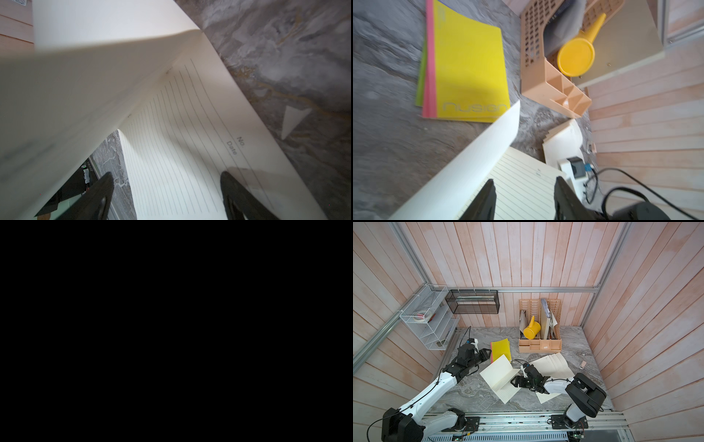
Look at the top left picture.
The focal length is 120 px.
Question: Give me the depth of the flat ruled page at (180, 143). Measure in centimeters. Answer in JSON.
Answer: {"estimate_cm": 13.0}

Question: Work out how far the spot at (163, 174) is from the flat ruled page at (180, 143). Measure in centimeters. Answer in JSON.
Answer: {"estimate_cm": 4.6}

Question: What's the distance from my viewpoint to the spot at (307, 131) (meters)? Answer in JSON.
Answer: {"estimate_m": 0.073}

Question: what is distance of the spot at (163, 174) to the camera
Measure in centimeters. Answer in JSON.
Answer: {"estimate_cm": 14.6}

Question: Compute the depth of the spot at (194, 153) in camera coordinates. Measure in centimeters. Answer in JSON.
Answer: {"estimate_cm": 11.9}

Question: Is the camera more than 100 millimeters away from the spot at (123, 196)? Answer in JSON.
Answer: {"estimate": true}

